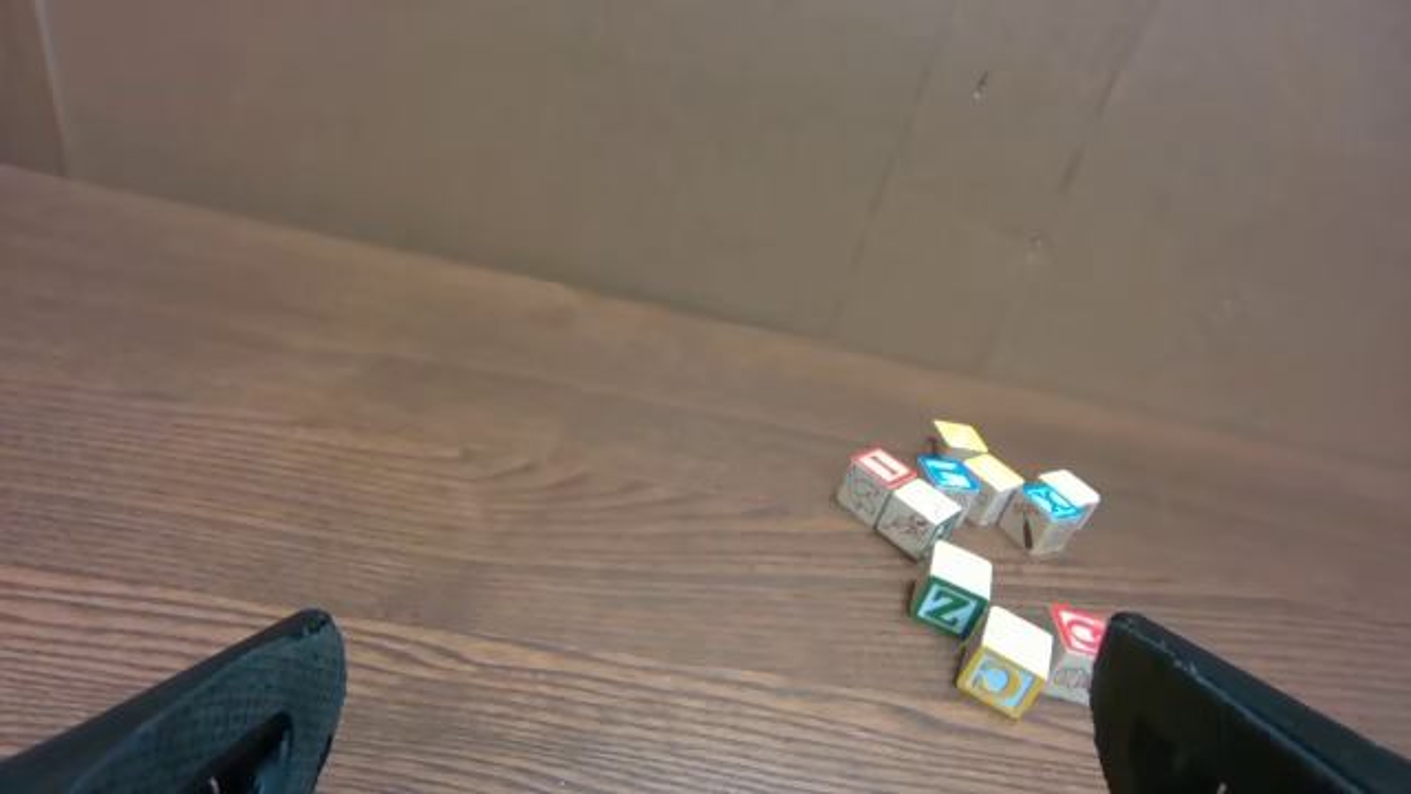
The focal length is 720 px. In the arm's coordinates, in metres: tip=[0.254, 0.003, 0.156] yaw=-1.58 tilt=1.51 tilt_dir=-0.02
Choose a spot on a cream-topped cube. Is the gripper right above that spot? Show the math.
Cream-topped cube: at (1004, 658)
Spot straight below the gripper: below the picture
Error right in the picture ≈ 0.170 m
Error up in the picture ≈ 0.149 m
Picture right, in the arm's axes = (cos(yaw), sin(yaw)) = (cos(-1.58), sin(-1.58)) = (-0.009, -1.000)
Picture up, in the arm's axes = (-sin(yaw), cos(yaw)) = (1.000, -0.009)
Move = error right · picture right + error up · picture up = 0.170 · (-0.009, -1.000) + 0.149 · (1.000, -0.009) = (0.147, -0.171) m
Goal = tip + move = (0.254, 0.003) + (0.147, -0.171) = (0.401, -0.168) m
Length of the move = √(0.147² + (-0.171)²) = 0.225 m
Lined up (within 0.02 m)? 0.225 ≥ 0.02, so no
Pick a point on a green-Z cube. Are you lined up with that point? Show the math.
Green-Z cube: at (955, 596)
Spot straight below the gripper: below the picture
Error right in the picture ≈ 0.160 m
Error up in the picture ≈ 0.187 m
Picture right, in the arm's axes = (cos(yaw), sin(yaw)) = (cos(-1.58), sin(-1.58)) = (-0.009, -1.000)
Picture up, in the arm's axes = (-sin(yaw), cos(yaw)) = (1.000, -0.009)
Move = error right · picture right + error up · picture up = 0.160 · (-0.009, -1.000) + 0.187 · (1.000, -0.009) = (0.186, -0.162) m
Goal = tip + move = (0.254, 0.003) + (0.186, -0.162) = (0.440, -0.159) m
Length of the move = √(0.186² + (-0.162)²) = 0.247 m
Lined up (within 0.02 m)? 0.247 ≥ 0.02, so no
